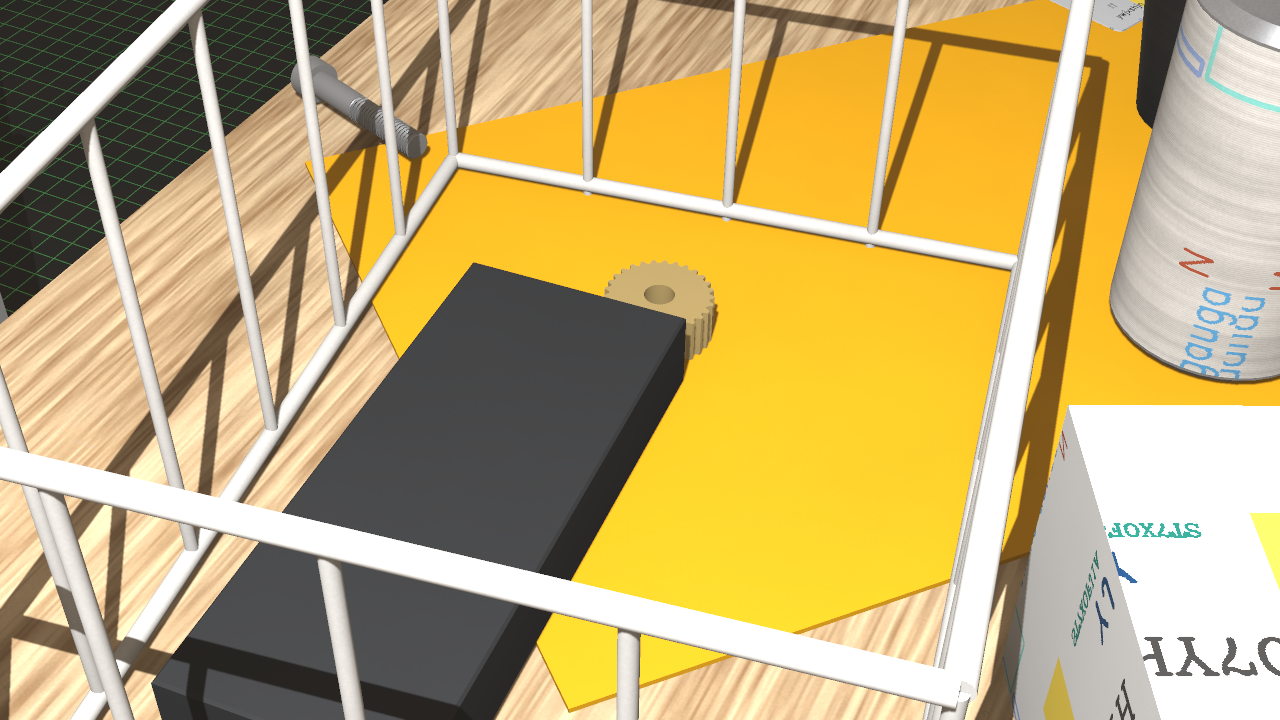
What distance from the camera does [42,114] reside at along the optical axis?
1994 millimetres

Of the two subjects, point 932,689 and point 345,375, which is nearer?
point 932,689

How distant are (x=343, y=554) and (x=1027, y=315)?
13.2 centimetres

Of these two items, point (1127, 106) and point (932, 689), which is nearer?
point (932, 689)

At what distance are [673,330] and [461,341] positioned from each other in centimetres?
6.3

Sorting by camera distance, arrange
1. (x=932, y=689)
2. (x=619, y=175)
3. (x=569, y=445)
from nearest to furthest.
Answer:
1. (x=932, y=689)
2. (x=569, y=445)
3. (x=619, y=175)

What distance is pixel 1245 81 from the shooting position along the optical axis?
1.460 ft

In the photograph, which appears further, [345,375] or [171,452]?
[345,375]

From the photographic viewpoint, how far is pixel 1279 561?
33.4 cm

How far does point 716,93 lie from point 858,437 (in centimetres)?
19.2

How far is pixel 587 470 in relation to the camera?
0.442 metres

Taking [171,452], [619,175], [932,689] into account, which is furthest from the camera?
[619,175]

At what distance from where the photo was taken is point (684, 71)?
2.118ft

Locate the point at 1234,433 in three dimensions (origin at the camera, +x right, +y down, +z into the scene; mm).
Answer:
(131, 16, 362)

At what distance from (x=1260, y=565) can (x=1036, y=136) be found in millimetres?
307

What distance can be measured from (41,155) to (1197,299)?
330mm

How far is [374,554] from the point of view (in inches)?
10.13

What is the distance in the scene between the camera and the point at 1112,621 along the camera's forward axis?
1.100ft

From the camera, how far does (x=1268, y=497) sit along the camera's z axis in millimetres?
347

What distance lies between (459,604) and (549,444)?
60mm

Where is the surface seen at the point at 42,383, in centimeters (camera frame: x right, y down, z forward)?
(-18.4, 0.7, 50.5)

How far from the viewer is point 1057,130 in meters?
0.348

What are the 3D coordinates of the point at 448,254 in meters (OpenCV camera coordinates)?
(-0.065, -0.036, 0.554)
